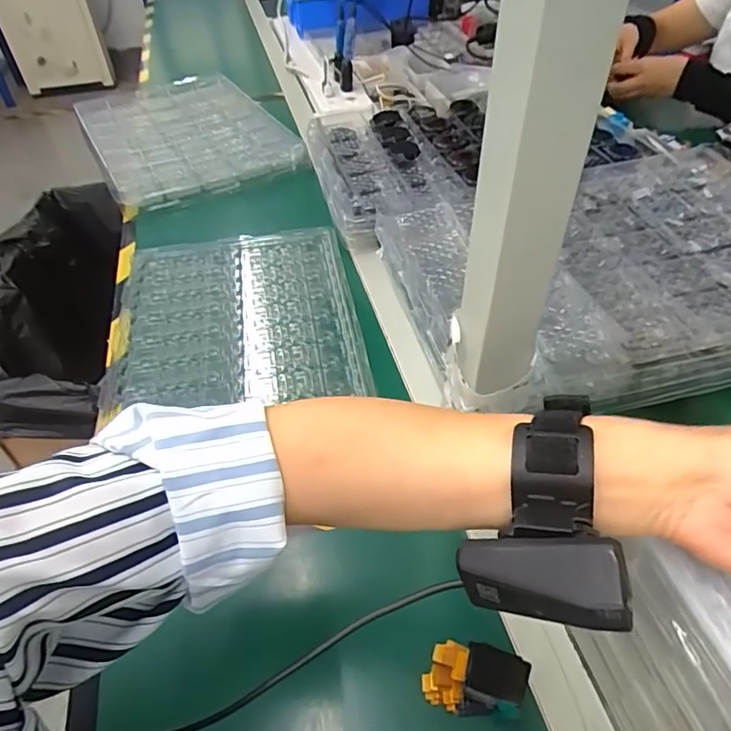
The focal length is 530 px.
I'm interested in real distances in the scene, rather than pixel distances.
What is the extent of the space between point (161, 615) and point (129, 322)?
1.318 feet

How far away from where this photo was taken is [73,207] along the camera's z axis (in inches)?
43.97

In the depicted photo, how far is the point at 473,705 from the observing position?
0.34 metres

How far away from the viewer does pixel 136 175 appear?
32.54 inches

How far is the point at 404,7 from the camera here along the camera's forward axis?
4.226 feet

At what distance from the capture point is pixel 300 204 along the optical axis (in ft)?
2.75

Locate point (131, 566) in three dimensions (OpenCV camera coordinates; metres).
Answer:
(-0.102, 0.087, 0.232)

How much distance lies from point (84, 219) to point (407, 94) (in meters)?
0.71

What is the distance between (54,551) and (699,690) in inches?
11.75

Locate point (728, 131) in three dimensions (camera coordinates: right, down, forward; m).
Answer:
(0.543, -0.350, 0.798)

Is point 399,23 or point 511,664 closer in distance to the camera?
point 511,664

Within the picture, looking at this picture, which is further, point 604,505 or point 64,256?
point 64,256

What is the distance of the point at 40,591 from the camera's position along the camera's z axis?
0.675ft

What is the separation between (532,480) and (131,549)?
17.9 centimetres

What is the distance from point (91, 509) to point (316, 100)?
0.97 m

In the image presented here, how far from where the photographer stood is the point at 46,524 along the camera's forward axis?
0.708ft

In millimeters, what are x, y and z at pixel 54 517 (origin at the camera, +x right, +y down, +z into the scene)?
(-128, 62, 219)

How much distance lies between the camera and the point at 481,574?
0.765ft

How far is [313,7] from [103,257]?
79.3 cm

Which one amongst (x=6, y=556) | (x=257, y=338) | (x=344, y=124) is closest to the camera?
(x=6, y=556)

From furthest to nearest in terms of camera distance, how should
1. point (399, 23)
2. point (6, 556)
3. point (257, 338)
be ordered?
point (399, 23)
point (257, 338)
point (6, 556)

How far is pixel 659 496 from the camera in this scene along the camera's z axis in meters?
0.23

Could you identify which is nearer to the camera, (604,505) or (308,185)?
(604,505)
